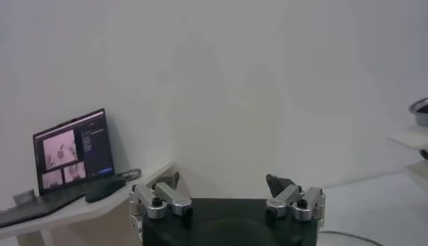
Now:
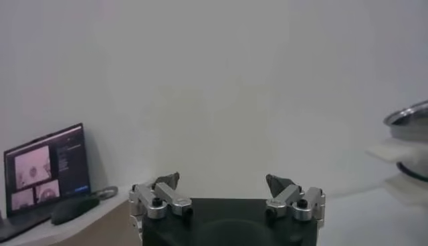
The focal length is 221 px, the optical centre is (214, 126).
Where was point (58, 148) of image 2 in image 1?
[82, 132]
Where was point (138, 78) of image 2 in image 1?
[158, 64]
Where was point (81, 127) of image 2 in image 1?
[103, 112]
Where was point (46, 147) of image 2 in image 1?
[71, 131]
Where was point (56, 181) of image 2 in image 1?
[82, 163]
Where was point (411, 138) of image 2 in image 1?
out of view
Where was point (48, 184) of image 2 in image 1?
[75, 165]
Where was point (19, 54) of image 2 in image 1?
[43, 41]
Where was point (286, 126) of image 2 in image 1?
[304, 113]
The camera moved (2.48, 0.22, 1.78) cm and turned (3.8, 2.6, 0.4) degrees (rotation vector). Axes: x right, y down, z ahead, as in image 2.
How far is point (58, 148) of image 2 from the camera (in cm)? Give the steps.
Match in image 1: (82, 132)
Lens distortion: small
With the camera's turn undone = (82, 132) rotated by (-3.8, -2.6, -0.4) degrees = (68, 148)
Parallax in x = 68 - 58 = 10 px
Pixels from centre = 68 - 214 = -146 px
Depth = (focal length * move right - pixels from centre * move ahead) / parallax = (221 * 2.48 - (-146) * 1.78) / 10 = (548.08 - (-259.88)) / 10 = 807.96 / 10 = 80.8 cm
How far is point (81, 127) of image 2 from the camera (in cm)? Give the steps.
Match in image 1: (103, 112)
Lens distortion: small
With the camera's turn undone = (103, 112) rotated by (-3.8, -2.6, -0.4) degrees = (90, 127)
Parallax in x = 90 - 81 = 9 px, too small to triangulate
Estimated depth: about 78.1 cm
